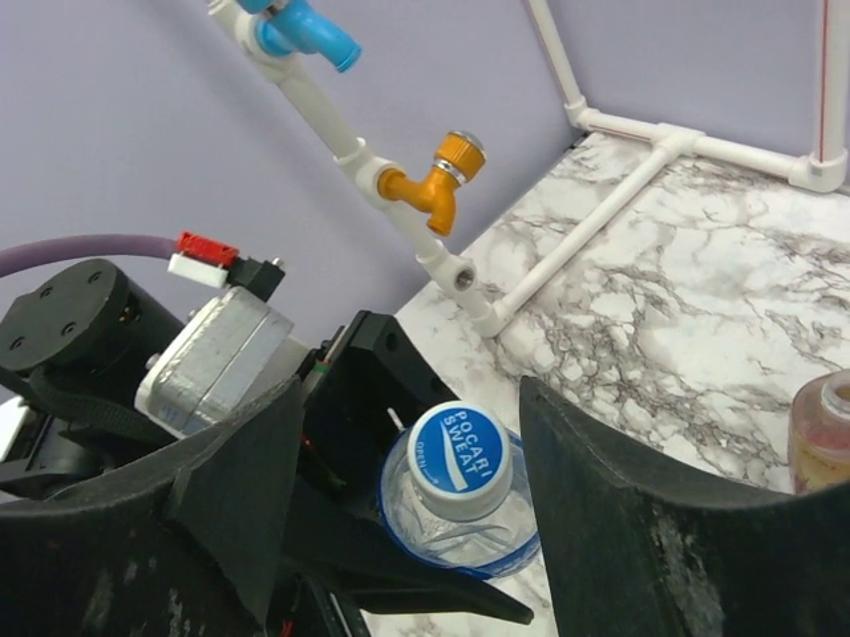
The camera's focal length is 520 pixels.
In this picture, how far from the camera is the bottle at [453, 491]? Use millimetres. 142 millimetres
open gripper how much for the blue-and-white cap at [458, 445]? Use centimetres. 2.8 centimetres
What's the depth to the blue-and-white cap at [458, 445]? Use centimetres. 14.8 centimetres
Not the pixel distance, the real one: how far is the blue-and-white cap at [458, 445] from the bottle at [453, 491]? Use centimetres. 1.3 centimetres
